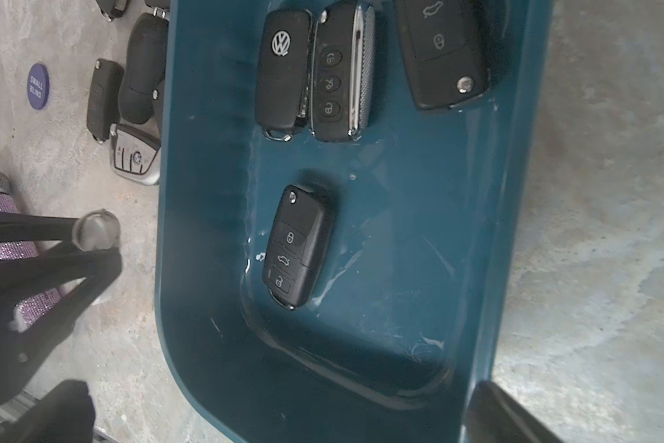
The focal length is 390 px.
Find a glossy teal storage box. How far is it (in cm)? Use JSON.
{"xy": [335, 384], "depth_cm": 22.0}
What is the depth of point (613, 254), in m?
0.154
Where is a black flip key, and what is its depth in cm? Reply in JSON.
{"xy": [285, 40], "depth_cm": 21.9}
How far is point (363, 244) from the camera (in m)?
0.214
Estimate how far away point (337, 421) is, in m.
0.197
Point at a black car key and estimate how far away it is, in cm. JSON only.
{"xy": [297, 241], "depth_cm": 22.1}
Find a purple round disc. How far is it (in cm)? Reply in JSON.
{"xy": [38, 74], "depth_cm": 45.8}
